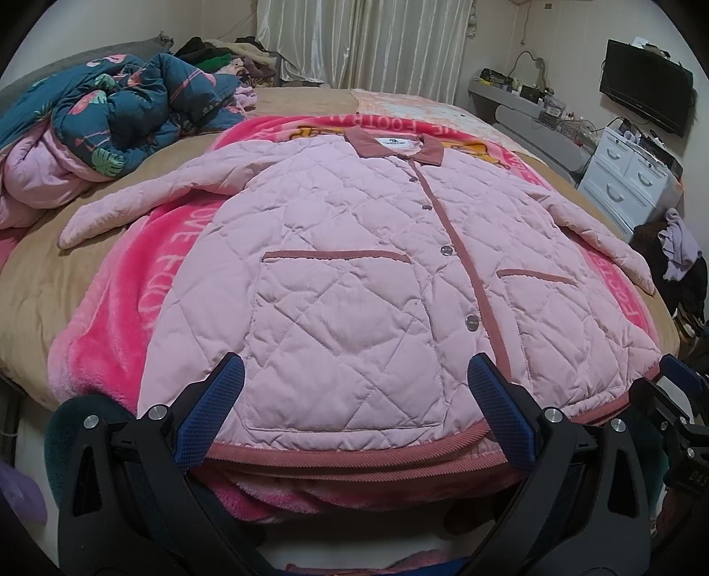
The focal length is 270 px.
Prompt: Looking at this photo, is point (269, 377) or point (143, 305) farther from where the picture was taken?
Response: It would be point (143, 305).

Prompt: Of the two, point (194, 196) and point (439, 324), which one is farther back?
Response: Point (194, 196) is farther.

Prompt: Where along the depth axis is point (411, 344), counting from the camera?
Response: Point (411, 344) sits about 20.5 cm away.

